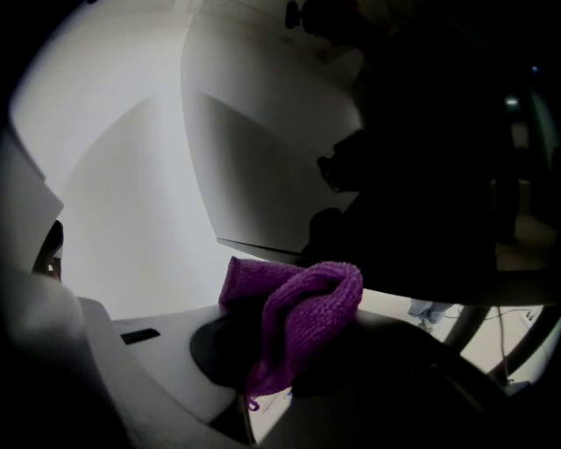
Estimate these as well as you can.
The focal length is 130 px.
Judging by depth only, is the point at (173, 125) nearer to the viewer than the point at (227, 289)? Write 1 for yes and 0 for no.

0

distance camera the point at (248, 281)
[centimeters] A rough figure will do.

9 centimetres

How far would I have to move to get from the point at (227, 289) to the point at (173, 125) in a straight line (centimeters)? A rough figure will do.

55 centimetres

